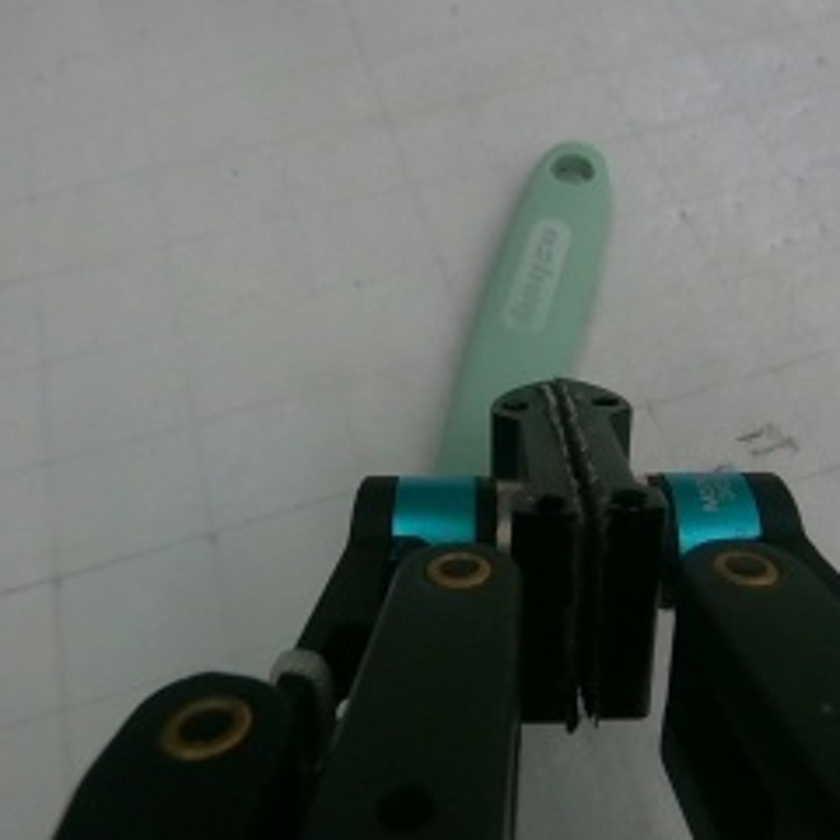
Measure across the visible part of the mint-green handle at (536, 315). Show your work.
Real span ≈ 1.8 cm
Edges: (484, 299), (581, 330)
Apparent span = √((581 - 484)² + (330 - 299)²) = 102 px
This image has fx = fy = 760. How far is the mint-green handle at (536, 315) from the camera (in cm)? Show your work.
Distance = focal length · real span / apparent span = 760 · 1.8 / 102 = 13.4 cm
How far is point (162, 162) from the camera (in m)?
0.155
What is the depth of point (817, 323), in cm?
13.4
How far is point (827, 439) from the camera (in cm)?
12.4
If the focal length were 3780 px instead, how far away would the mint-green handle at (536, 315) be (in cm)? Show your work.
Distance = focal length · real span / apparent span = 3780 · 1.8 / 102 = 66.7 cm
